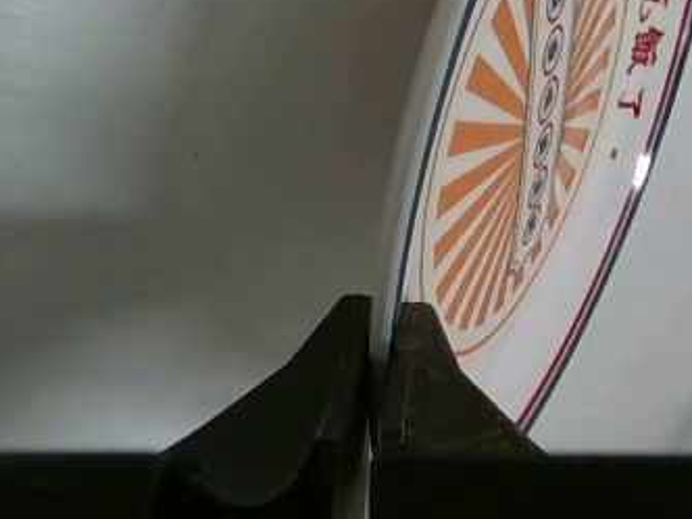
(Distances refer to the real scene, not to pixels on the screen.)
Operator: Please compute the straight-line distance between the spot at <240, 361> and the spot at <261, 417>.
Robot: 3.7 inches
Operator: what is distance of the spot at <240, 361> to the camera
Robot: 7.3 inches
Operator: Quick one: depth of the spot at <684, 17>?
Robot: 9.1 inches
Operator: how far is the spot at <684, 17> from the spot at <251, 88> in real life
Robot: 6.0 inches
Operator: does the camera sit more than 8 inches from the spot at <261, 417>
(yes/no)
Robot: no
